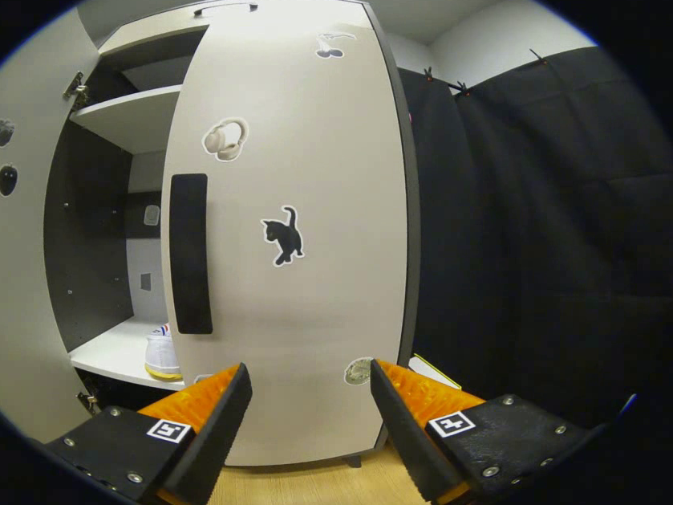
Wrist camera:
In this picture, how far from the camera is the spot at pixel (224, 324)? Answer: About 20 centimeters.
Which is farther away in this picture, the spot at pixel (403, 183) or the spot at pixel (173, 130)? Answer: The spot at pixel (403, 183).
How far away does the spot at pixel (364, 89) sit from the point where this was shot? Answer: About 23 centimeters.
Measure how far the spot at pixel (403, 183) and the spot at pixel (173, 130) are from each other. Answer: About 23 centimeters.
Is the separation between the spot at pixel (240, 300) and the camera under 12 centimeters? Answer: No.
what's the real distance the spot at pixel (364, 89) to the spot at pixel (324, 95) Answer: About 5 centimeters.
